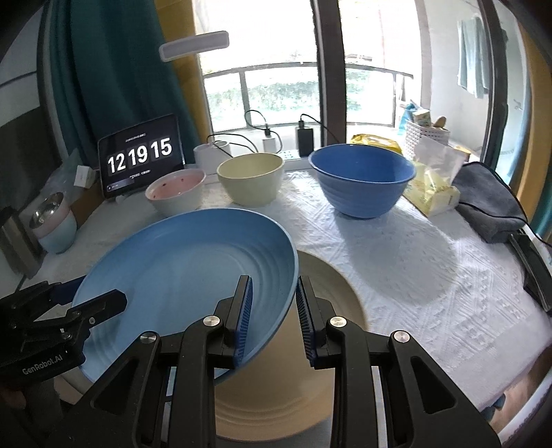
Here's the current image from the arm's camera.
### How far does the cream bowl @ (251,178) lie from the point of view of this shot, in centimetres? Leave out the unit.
31.3

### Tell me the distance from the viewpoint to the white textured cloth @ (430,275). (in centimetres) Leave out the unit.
20.6

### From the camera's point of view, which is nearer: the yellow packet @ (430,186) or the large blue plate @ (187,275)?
large blue plate

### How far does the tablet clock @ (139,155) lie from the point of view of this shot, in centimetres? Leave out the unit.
44.6

